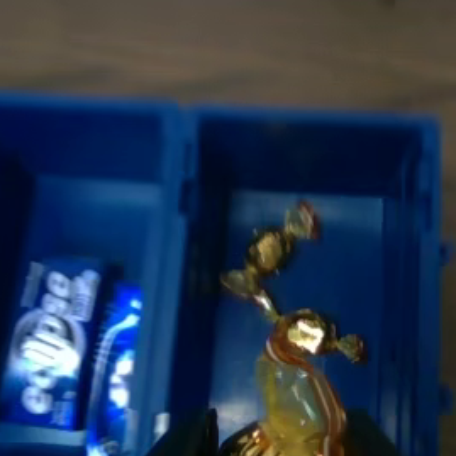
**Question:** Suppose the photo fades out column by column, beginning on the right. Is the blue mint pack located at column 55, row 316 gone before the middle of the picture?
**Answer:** no

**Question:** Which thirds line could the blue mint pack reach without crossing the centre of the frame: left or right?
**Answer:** left

